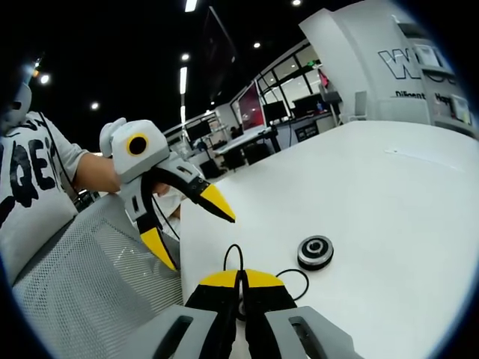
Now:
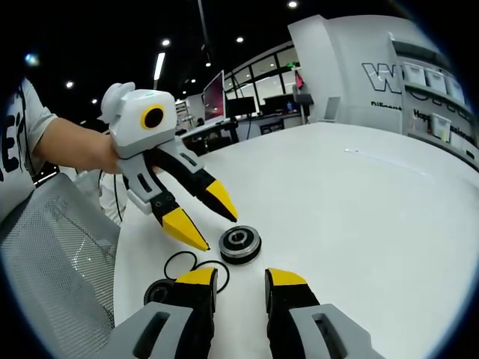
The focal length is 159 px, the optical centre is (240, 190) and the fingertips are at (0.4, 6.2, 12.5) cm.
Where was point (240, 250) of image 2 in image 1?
[317, 258]
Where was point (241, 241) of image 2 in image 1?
[318, 250]
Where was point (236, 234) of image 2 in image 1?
[312, 243]
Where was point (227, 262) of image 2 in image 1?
[304, 269]
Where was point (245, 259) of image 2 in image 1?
[320, 267]
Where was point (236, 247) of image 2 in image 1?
[314, 255]
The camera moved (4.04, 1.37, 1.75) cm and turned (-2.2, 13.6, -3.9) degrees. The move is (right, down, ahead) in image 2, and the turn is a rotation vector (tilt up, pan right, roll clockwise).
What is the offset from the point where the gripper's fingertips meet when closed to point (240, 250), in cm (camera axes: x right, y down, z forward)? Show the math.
In image 1: (317, 258)
Lens distortion: too large to triangulate
Estimated depth ≈ 14.1 cm
Right of the camera ≈ 0.0 cm
Down from the camera ≈ 5.6 cm
From the fingertips = (right, down, depth) − fingertips = (0.0, 5.6, 14.1) − (0.4, 6.2, 12.5) = (-0.4, -0.6, 1.6) cm
Between the fingers? no
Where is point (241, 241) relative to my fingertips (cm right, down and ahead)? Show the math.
In image 1: (318, 250)
Lens distortion: too large to triangulate
Estimated depth ≈ 14.7 cm
Right of the camera = (x − centre x) × depth ÷ focal length = (241 − 240) × 14.7 ÷ 159 = 0.1 cm
Down from the camera = (y − centre y) × depth ÷ focal length = (241 − 190) × 14.7 ÷ 159 = 4.7 cm
From the fingertips = (right, down, depth) − fingertips = (0.1, 4.7, 14.7) − (0.4, 6.2, 12.5) = (-0.3, -1.5, 2.2) cm
Between the fingers? no
